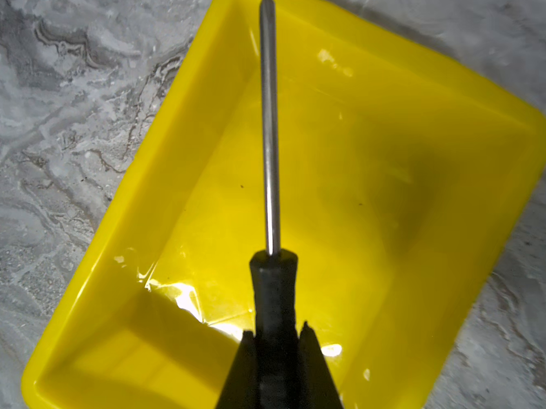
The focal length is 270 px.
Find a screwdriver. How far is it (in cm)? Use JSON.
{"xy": [271, 190], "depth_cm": 9.1}
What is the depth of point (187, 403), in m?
0.179
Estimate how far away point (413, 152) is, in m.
0.211
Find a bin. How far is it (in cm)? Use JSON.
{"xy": [165, 155], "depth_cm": 15.8}
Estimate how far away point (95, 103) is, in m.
0.236
